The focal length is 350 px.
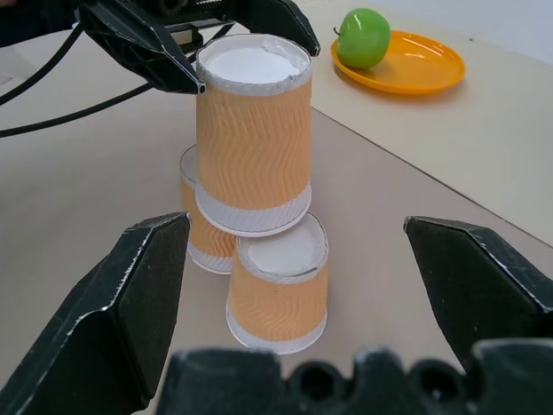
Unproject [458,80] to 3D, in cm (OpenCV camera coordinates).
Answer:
(25.4, -17.7, 48.4)

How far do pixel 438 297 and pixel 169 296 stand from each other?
2.57 inches

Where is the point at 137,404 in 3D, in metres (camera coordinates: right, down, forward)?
(-0.027, 0.038, 0.067)

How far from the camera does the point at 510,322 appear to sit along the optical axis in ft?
0.207

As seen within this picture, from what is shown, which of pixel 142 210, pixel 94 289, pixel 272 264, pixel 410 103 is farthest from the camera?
pixel 410 103

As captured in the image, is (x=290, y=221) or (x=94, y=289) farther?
(x=290, y=221)

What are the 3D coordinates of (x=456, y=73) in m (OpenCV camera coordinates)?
(0.264, -0.197, 0.509)

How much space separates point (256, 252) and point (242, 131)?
0.234 feet

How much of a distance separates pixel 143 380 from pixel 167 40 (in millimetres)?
134

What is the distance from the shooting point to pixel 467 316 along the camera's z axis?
75 millimetres

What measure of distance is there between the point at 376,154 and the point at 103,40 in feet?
0.987

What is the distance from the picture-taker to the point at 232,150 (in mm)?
178

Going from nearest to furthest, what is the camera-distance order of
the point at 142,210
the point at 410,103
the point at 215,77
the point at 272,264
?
1. the point at 215,77
2. the point at 272,264
3. the point at 142,210
4. the point at 410,103

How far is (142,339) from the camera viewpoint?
0.064 m

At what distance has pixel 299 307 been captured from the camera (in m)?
0.213

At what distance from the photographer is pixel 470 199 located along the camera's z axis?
34.3cm

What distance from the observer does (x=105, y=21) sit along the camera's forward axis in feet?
0.477

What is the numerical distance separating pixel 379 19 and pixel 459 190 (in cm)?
26.8

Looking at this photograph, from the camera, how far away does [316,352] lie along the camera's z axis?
226 mm

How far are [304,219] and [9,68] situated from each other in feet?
1.465

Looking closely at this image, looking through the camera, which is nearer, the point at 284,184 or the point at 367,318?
the point at 284,184

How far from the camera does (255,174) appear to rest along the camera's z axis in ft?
0.607

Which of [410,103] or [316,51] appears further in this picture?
[410,103]
